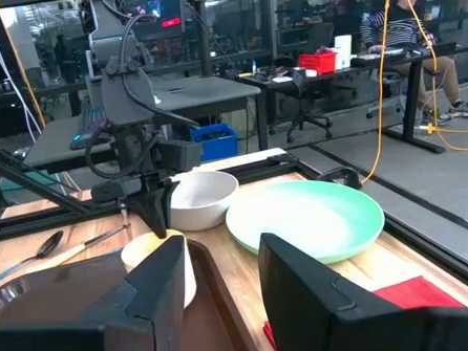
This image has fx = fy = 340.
Need to know: does aligning with the beige cup at (133, 247) require a leftward move of the jaws? Return a boolean.

True

Find how much the red napkin at (416, 292) is above or below the end effector axis, per the wrist camera. Report lengths in centimeters. Count up as positive.

-20.9

How far must the end effector move forward until its tips are level with the red napkin at (416, 292) in centimeters?

24.9

lateral offset of the red napkin at (416, 292) from the gripper fingers in centimeters? Positive means left.

-26.9

How far is the beige cup at (133, 247) beyond where the jaws currently end, along the gripper axis in centimeters?

31.1

